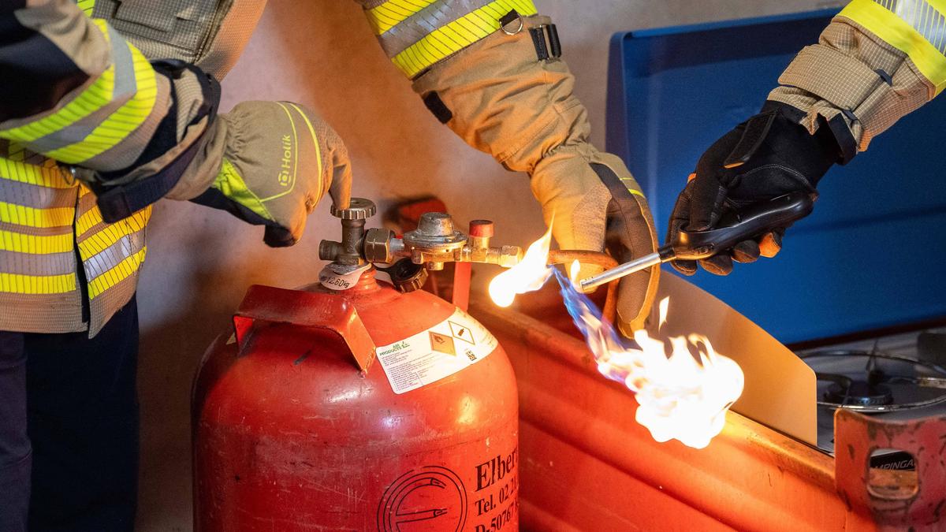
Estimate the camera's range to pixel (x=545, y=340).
1.44 meters
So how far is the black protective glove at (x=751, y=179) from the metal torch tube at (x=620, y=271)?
0.15 meters
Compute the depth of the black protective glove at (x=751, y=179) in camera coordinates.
1.26 meters
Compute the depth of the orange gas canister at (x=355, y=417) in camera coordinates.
1.21 meters
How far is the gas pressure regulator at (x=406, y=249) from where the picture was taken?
1.24 meters
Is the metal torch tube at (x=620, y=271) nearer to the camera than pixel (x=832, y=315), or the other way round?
The metal torch tube at (x=620, y=271)
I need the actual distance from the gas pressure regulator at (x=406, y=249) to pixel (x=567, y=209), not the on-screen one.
0.19 meters
